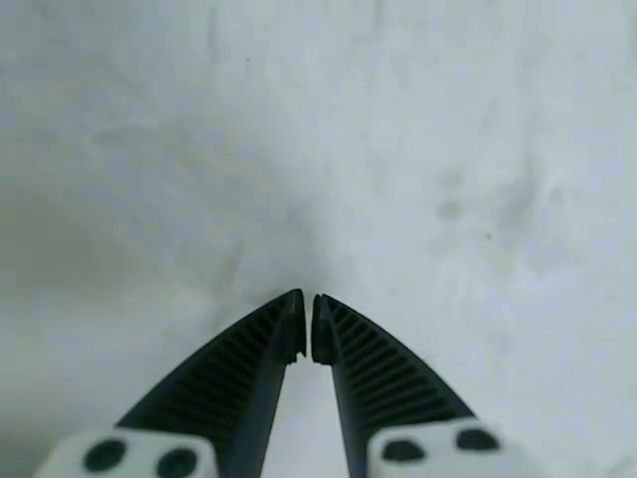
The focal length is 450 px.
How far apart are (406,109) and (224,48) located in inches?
1.77

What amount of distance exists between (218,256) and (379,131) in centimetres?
5.3

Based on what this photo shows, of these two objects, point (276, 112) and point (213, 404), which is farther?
point (276, 112)

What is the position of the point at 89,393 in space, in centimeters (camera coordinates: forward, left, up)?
(13.3, 7.1, -4.6)

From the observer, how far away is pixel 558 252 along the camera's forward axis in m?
0.12

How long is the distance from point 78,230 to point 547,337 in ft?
0.43

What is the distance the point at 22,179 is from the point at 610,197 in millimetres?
150

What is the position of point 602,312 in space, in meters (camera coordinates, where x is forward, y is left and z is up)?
(0.128, -0.078, -0.021)

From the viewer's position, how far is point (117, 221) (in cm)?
11.7

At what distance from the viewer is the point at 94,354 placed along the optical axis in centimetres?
12.9

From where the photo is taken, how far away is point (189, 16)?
0.10 meters

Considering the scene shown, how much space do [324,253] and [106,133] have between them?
0.202 feet

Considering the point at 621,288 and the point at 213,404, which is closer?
the point at 213,404

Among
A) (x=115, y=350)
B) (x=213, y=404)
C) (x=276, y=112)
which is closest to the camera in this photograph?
(x=213, y=404)

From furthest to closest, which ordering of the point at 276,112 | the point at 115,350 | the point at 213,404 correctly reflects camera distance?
the point at 115,350 → the point at 276,112 → the point at 213,404

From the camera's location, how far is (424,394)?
0.287 feet

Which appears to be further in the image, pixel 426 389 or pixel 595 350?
pixel 595 350

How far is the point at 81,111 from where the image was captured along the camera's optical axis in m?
0.11

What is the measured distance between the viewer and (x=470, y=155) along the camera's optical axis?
4.45 inches

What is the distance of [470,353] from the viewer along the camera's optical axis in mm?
131

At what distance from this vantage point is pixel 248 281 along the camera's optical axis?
0.403 ft

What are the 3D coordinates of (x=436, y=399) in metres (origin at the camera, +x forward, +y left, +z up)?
(0.086, -0.021, -0.031)
